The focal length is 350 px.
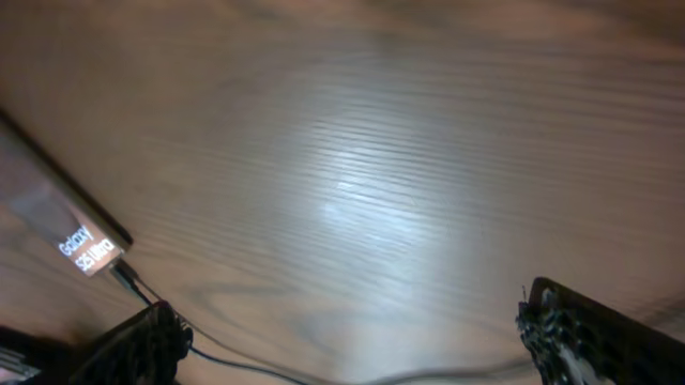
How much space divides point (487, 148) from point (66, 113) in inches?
10.38

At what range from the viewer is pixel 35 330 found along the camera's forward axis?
41.9 cm

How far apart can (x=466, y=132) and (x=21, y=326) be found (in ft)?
1.824

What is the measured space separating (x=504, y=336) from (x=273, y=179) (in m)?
0.179

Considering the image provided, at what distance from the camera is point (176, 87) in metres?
0.197

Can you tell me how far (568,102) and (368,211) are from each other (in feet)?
0.363

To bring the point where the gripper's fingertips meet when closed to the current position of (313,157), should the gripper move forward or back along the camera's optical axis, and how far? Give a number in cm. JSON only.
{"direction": "forward", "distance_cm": 10.1}

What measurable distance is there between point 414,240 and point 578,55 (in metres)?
0.119

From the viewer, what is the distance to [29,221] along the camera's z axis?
0.949 ft

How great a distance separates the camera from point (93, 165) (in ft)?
0.815

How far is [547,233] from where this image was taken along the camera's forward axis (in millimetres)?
180

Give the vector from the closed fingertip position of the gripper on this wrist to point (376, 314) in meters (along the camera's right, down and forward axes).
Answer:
(0.026, 0.053, 0.151)

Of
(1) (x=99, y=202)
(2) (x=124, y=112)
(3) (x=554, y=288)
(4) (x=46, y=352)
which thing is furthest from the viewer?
(4) (x=46, y=352)

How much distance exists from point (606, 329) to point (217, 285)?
26.5 cm

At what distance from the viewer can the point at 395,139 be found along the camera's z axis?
0.177 m

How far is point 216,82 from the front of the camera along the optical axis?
189mm

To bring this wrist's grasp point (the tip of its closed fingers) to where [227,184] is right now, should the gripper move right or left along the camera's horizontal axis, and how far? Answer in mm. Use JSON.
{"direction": "left", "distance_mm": 71}

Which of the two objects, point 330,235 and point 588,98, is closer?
point 588,98

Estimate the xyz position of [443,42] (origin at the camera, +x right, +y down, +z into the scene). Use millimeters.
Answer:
(45, -64, 149)

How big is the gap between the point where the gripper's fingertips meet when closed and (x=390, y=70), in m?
0.115

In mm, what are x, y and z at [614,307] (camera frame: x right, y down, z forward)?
(153, 65, 190)

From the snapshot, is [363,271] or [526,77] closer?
[526,77]

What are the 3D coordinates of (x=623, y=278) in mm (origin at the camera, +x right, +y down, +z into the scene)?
(149, 46, 181)

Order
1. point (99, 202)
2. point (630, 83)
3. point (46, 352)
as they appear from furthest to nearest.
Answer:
1. point (46, 352)
2. point (99, 202)
3. point (630, 83)

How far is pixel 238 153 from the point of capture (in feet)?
0.683

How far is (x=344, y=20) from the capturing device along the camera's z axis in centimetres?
15.6
